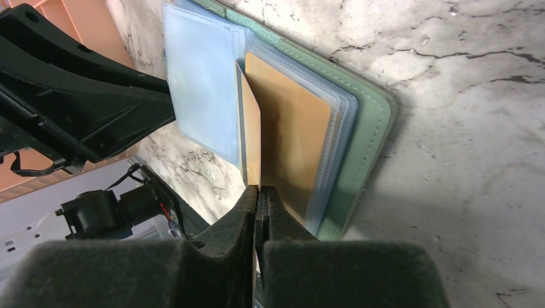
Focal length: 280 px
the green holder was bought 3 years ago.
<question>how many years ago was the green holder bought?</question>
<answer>3 years ago</answer>
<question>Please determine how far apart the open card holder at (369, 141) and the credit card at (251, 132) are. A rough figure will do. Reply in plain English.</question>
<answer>Roughly 6 cm.</answer>
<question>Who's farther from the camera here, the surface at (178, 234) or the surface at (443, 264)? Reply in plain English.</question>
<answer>The surface at (178, 234) is the farther one.</answer>
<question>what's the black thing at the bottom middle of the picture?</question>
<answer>it's the pair of dark gripper fingers.</answer>
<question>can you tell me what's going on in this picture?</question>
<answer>a black gripper is reaching down at an open green holder with clear plastic sleeves and a tan card on a marbled surface, with another black robotic gripper off to the left.</answer>
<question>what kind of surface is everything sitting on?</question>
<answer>a pale marble-look surface with dark veins</answer>
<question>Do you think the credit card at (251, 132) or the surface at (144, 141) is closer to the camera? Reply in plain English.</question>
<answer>Looks like the credit card at (251, 132).</answer>
